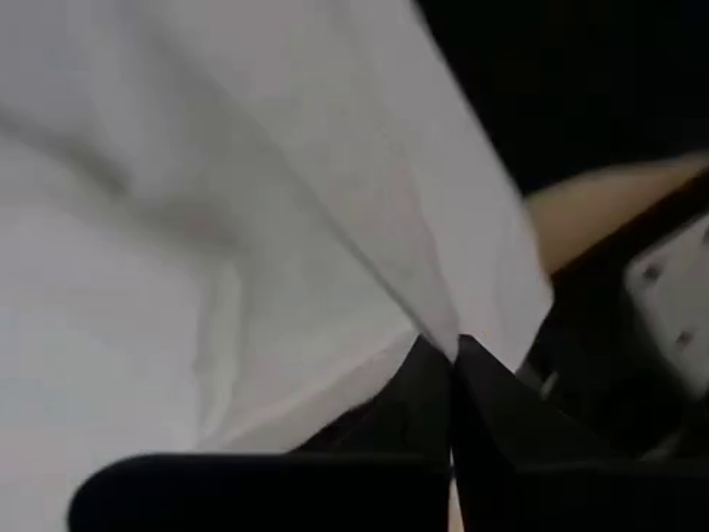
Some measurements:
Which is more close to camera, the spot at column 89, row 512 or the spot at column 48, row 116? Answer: the spot at column 89, row 512
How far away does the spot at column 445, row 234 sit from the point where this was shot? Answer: 195 millimetres
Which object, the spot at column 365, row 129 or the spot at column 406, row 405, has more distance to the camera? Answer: the spot at column 365, row 129
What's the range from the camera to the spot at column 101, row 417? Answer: 232 millimetres
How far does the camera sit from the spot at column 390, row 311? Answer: 209 millimetres
